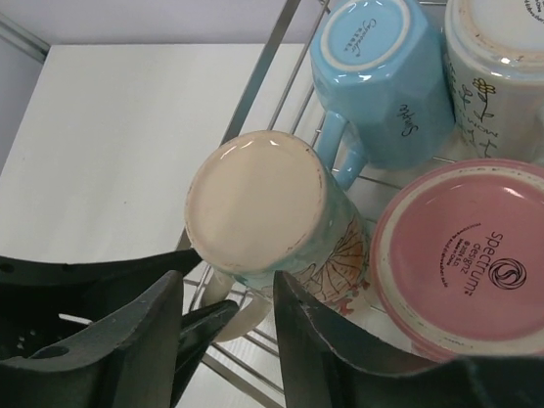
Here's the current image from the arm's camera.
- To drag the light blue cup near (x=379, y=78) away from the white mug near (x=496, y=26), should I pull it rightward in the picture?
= no
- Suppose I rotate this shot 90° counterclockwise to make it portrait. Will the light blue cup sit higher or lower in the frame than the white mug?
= lower
